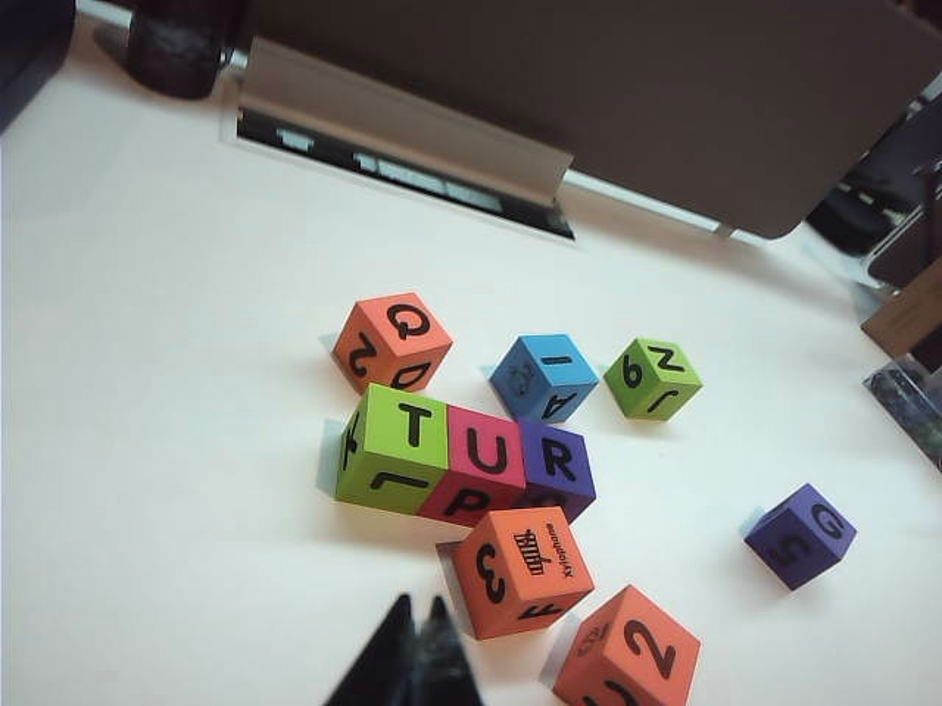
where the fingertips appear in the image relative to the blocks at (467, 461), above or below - below
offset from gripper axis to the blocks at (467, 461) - left: 2 millimetres / down: 160 millimetres
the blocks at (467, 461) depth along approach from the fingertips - 240 millimetres
